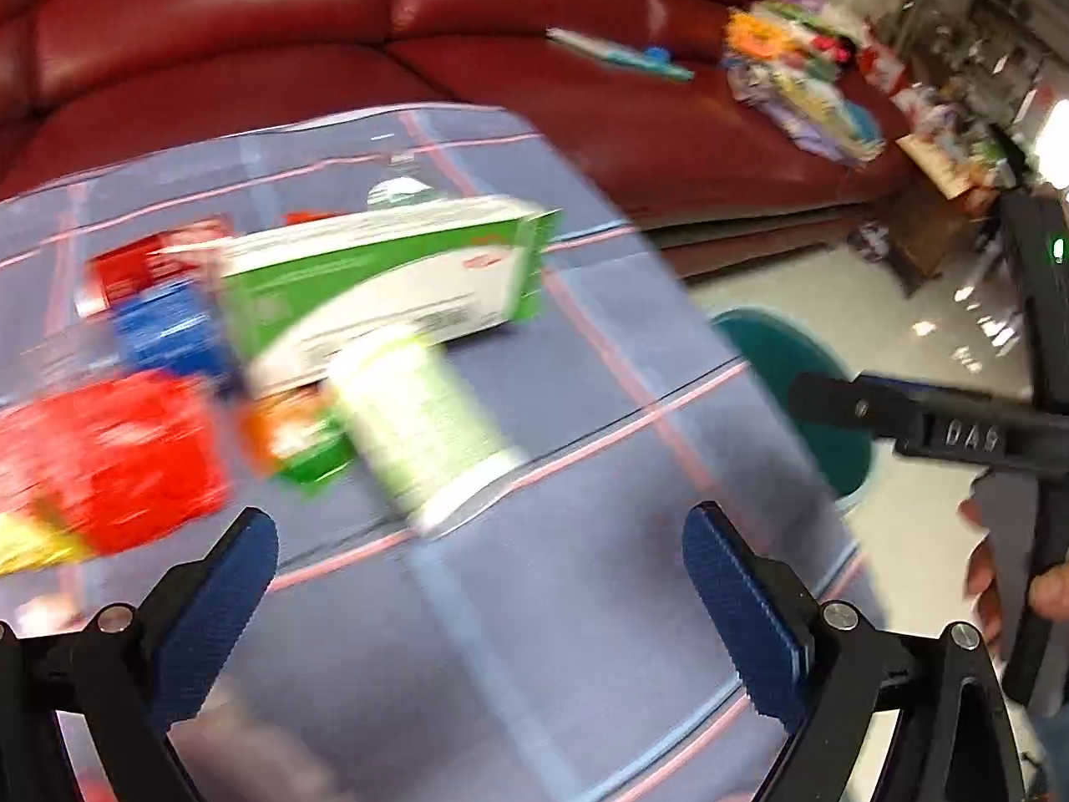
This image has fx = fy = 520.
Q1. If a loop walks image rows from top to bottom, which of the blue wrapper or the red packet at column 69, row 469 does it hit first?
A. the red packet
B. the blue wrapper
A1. B

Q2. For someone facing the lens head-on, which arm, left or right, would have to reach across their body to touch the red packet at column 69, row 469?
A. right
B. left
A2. B

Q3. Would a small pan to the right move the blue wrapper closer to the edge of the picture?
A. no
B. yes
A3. B

